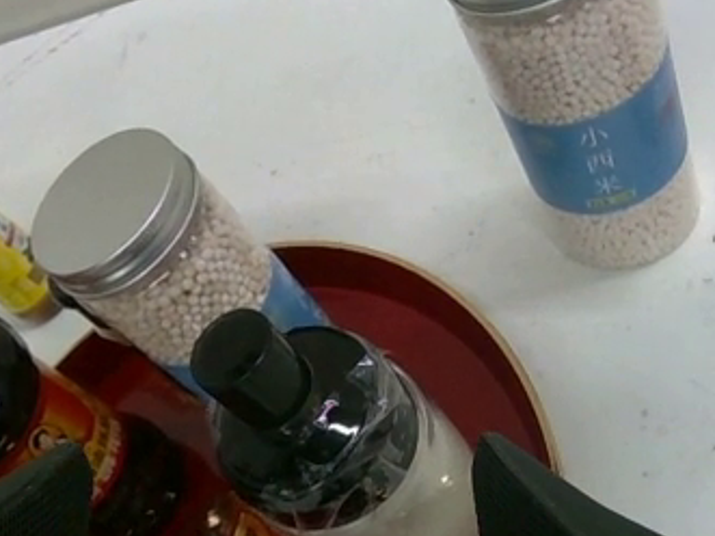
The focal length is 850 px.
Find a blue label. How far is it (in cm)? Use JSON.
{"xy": [599, 165], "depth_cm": 29.0}
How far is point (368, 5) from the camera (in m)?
0.508
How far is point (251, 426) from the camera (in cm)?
23.2
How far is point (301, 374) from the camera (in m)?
0.227
